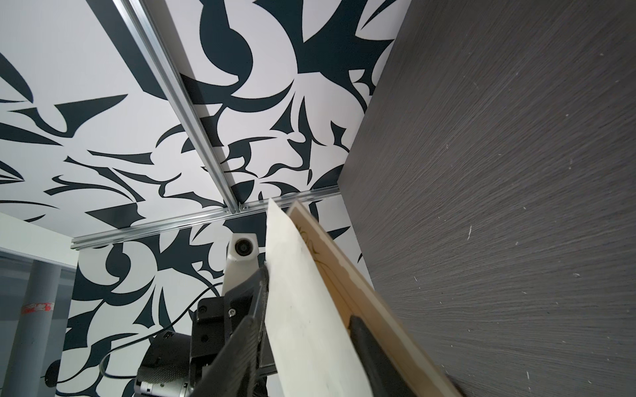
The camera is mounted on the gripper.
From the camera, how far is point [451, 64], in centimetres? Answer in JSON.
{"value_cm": 30.4}

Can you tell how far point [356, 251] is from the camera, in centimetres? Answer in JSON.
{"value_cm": 81.1}

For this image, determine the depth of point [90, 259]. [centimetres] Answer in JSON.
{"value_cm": 72.5}

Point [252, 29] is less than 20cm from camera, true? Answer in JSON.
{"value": false}

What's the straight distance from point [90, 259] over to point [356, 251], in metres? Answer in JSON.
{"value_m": 0.889}

